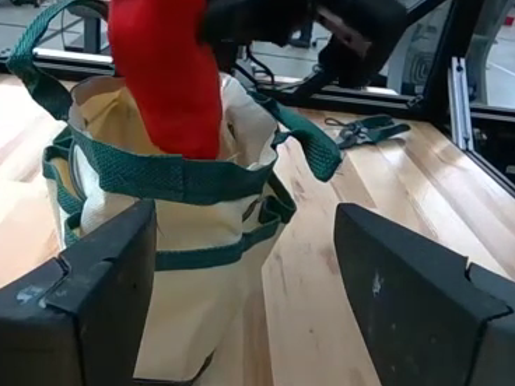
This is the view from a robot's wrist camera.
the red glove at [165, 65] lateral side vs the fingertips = Left.
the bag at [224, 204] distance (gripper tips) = 8.9 cm.
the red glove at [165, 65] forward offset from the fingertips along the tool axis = 10.6 cm.
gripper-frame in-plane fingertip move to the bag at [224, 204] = Left: 0.3 cm, down: 3.4 cm.
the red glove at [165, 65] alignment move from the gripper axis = Left: 2.9 cm, up: 2.3 cm.
